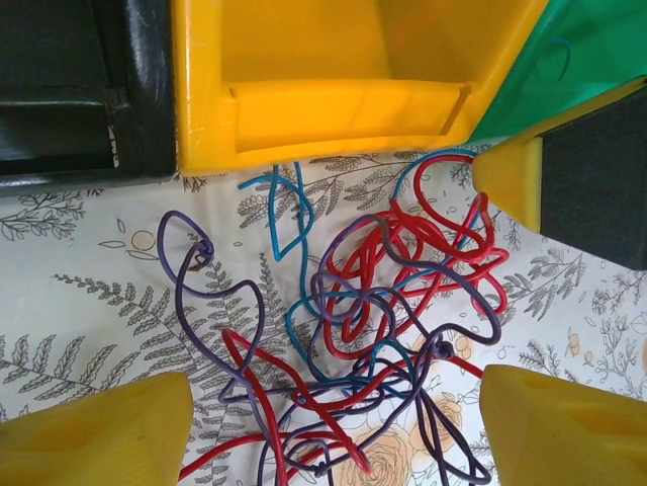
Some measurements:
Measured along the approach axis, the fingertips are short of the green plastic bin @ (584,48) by 180 mm.
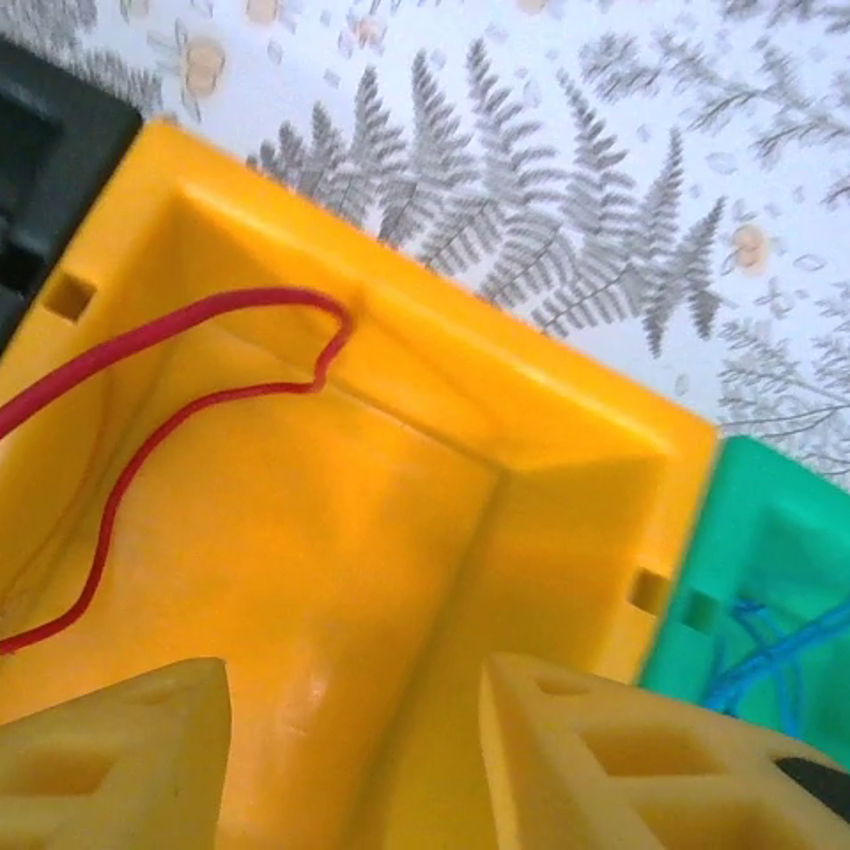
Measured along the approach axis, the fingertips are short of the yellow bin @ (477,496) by 101 mm.
